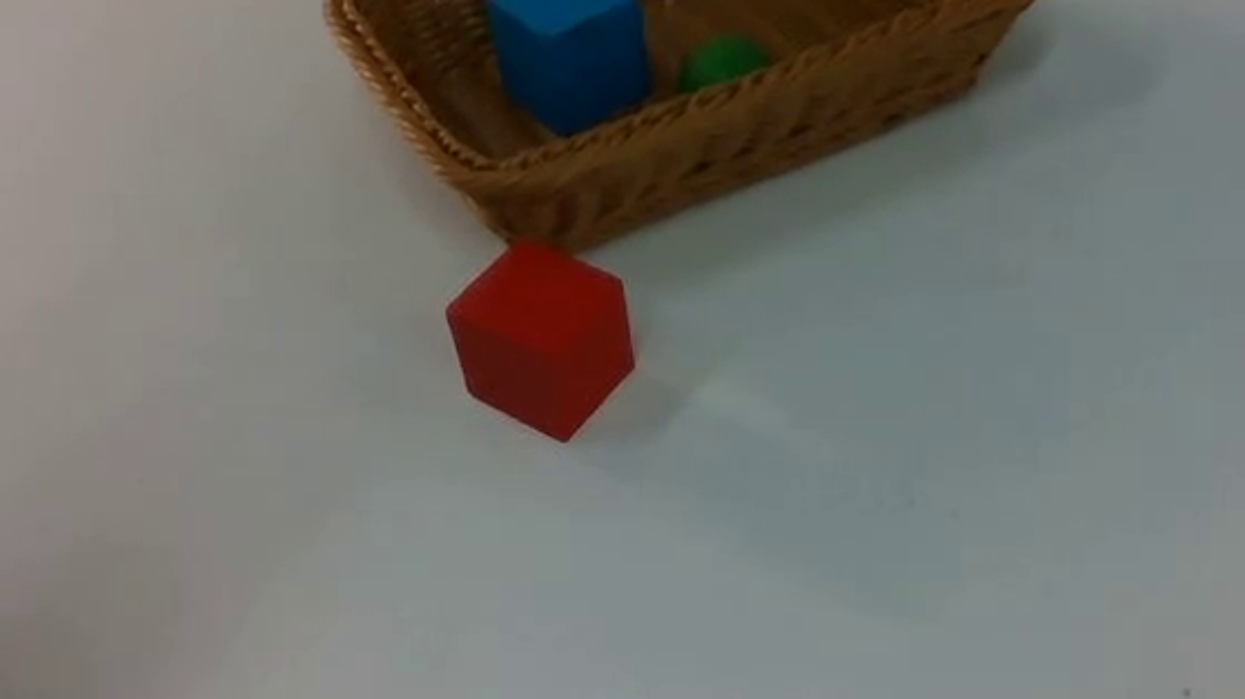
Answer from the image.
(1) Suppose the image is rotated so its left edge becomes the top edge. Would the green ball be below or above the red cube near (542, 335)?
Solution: below
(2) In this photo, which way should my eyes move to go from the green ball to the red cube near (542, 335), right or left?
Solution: left
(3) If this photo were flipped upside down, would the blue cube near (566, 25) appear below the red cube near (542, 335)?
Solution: yes
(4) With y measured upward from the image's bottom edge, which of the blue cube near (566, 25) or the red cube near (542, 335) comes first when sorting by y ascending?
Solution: the red cube
